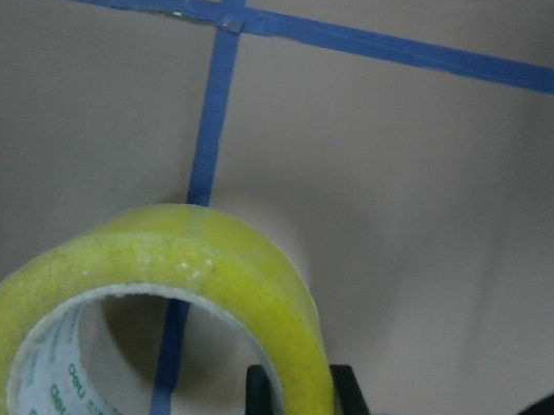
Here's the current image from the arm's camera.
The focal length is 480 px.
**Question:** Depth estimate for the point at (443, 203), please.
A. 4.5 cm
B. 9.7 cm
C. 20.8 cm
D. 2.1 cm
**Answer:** C

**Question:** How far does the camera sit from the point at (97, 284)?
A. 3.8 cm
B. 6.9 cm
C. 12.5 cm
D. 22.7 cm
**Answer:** C

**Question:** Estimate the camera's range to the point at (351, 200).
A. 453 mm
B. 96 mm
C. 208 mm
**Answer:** C

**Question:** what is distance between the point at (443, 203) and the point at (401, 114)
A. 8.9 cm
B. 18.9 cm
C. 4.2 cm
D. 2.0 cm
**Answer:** C

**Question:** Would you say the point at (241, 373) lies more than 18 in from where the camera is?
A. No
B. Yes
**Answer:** A

